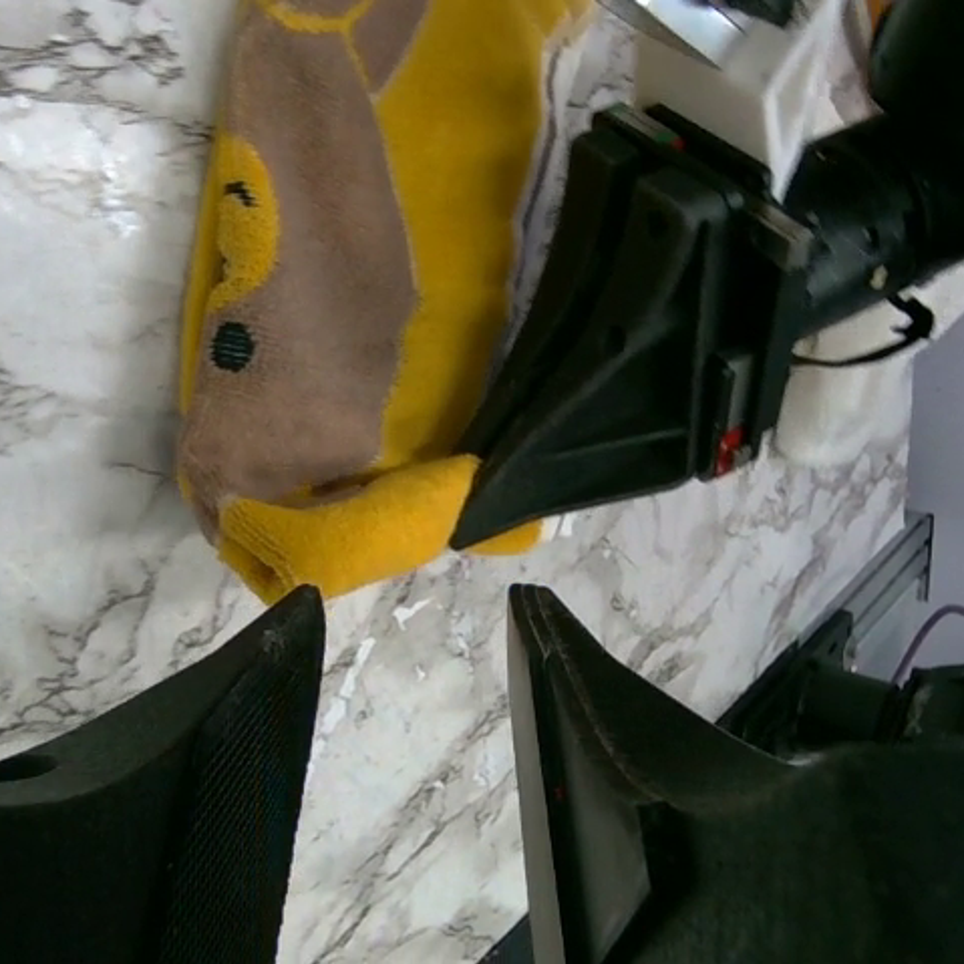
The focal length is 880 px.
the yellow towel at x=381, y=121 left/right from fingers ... 1.3 cm to the left
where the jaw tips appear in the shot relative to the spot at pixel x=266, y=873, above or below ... above
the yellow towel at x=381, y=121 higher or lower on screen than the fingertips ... higher
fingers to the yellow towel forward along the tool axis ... 16.3 cm
